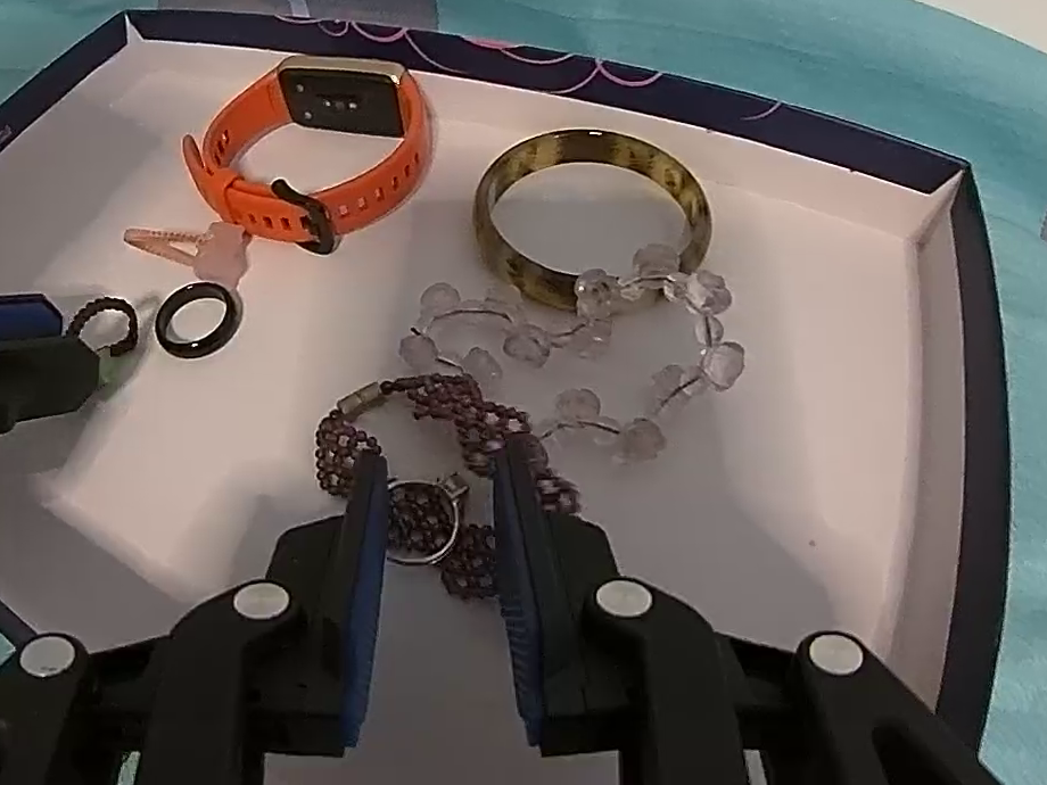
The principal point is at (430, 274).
camera frame is x right, y down, z forward. where is the orange watch, in mm?
(-19, -59, 201)
Estimate the offset from the camera to the pink hair clip in mm, expressed along x right, y down, z forward.
(-58, -12, 181)
